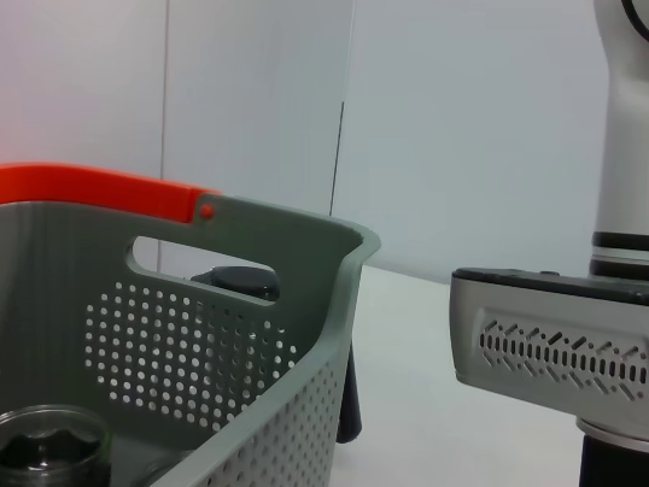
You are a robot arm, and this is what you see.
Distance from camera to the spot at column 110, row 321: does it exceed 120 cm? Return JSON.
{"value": false}
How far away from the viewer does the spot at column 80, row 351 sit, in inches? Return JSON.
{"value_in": 19.7}
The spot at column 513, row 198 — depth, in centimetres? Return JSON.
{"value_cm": 89.2}
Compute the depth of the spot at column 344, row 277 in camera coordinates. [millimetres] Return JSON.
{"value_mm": 347}
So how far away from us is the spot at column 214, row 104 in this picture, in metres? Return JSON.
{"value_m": 0.687}
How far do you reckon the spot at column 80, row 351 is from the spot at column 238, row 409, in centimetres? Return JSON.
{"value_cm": 11.8}
